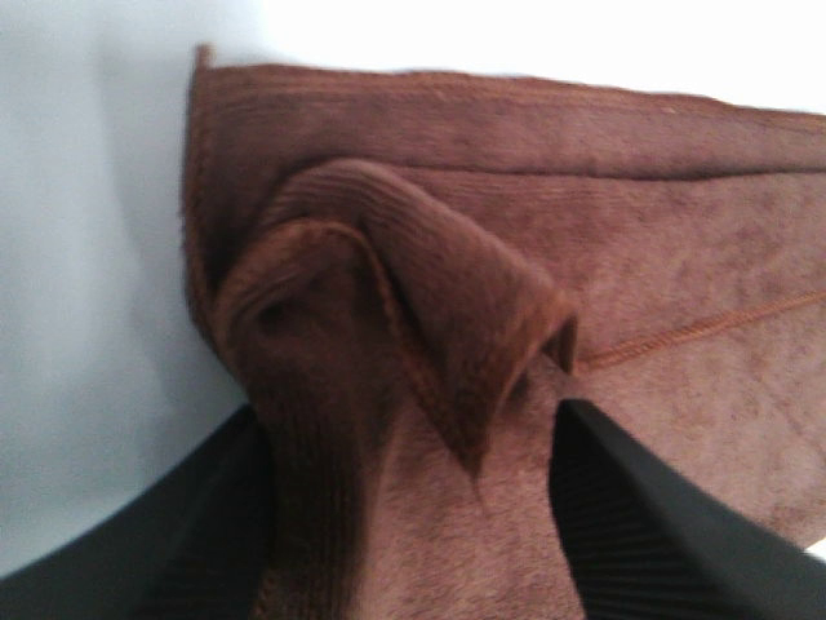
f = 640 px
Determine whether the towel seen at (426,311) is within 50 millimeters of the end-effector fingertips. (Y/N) Y
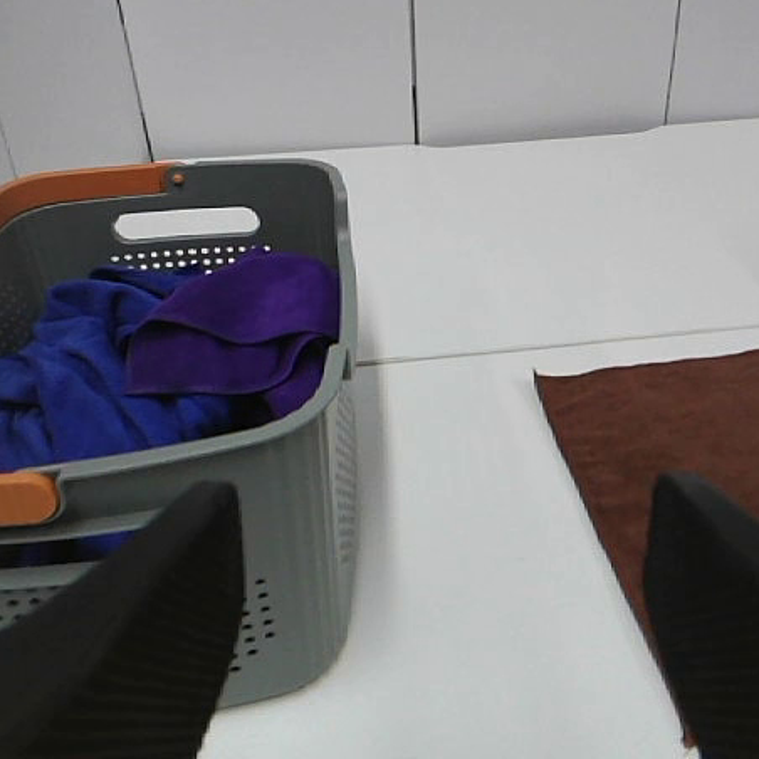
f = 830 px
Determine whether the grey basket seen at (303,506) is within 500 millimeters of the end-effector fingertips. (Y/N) Y
